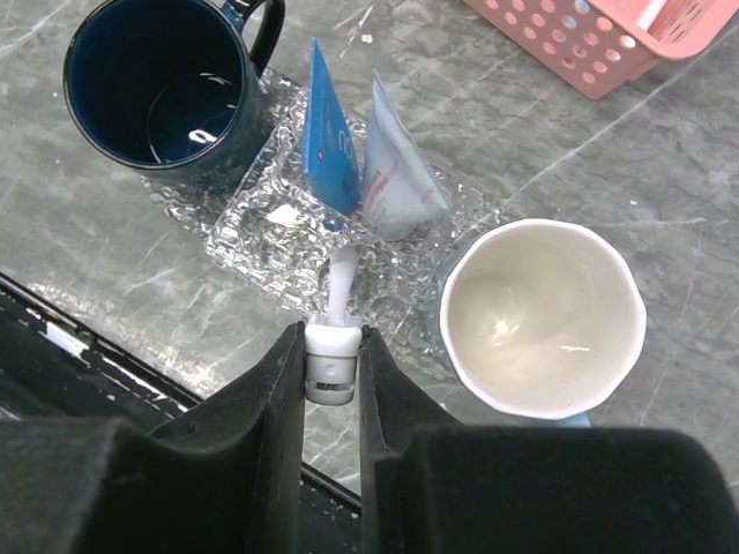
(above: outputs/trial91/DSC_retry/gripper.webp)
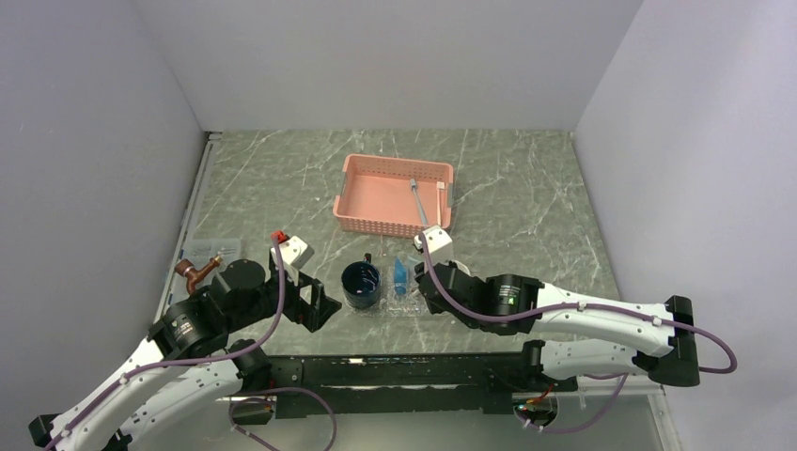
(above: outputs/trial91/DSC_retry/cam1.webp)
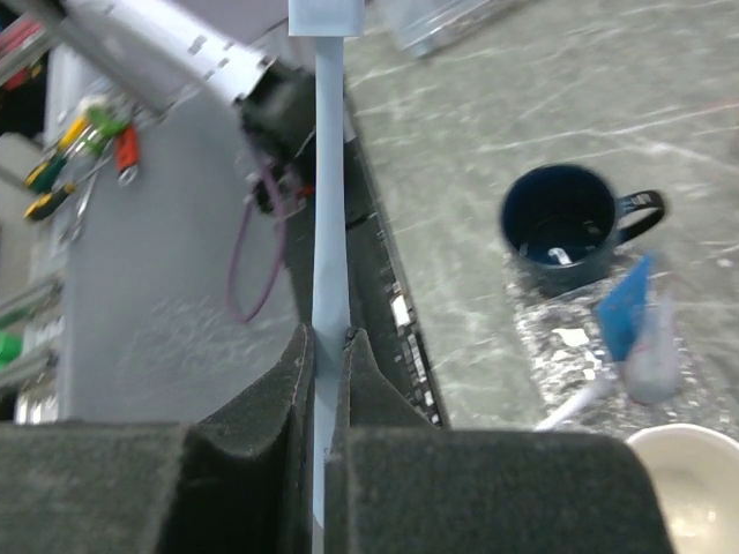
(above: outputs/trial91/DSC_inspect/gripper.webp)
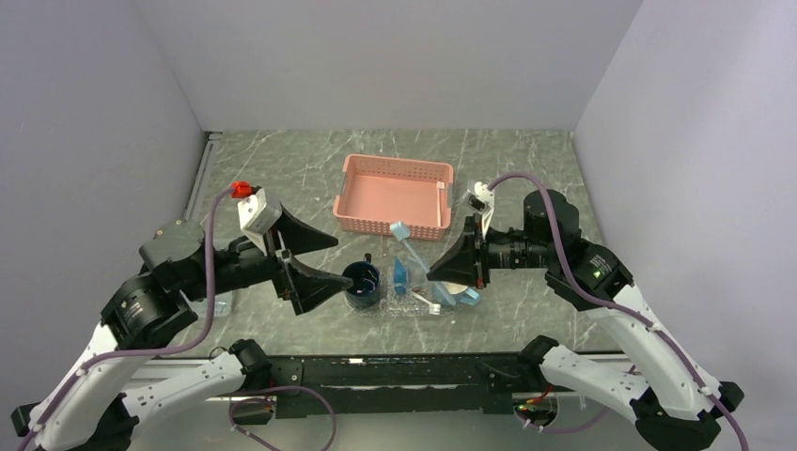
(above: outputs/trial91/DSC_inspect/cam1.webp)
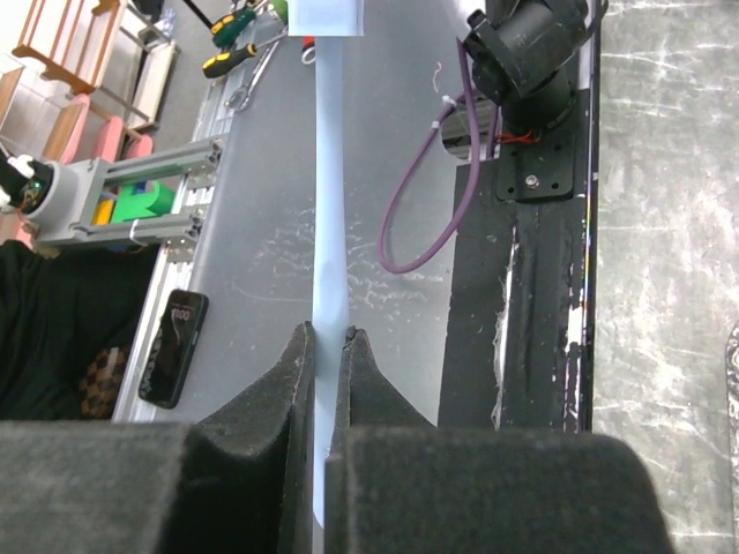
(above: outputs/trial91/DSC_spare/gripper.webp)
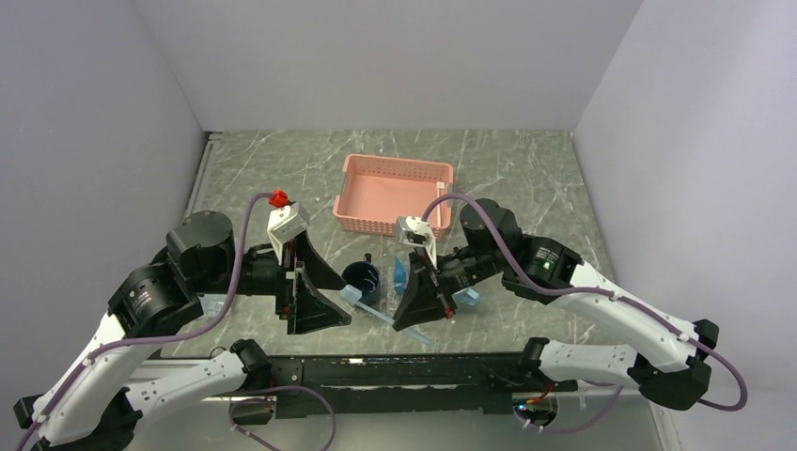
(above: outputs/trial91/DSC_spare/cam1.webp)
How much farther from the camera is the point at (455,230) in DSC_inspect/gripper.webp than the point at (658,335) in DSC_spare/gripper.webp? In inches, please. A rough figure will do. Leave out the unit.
5

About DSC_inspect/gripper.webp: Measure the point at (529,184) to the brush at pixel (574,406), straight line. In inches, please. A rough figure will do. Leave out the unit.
7

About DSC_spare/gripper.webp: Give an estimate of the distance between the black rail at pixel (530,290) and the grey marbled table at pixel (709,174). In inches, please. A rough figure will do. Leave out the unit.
7

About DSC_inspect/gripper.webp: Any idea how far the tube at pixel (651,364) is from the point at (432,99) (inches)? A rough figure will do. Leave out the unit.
16

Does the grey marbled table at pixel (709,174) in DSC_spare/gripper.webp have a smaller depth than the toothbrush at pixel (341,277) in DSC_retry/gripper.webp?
no

